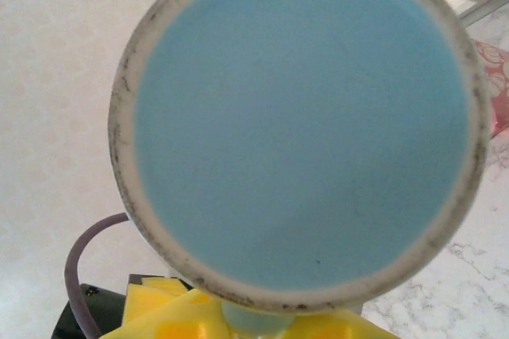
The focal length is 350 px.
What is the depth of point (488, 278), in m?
0.38
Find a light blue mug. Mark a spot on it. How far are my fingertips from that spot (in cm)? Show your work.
Where the fingertips would meet: at (254, 306), depth ≈ 9.3 cm
Light blue mug: at (298, 124), depth ≈ 5.4 cm
Forward = object depth − fingertip depth = 5.4 − 9.3 = -3.9 cm
Right of the fingertips ≈ 0.7 cm
Down from the fingertips ≈ -4.3 cm
Total distance = √(forward² + right² + down²) = √((-3.9)² + 0.7² + (-4.3)²) = 5.8 cm
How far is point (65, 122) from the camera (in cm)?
59.7
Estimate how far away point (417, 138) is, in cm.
5.3
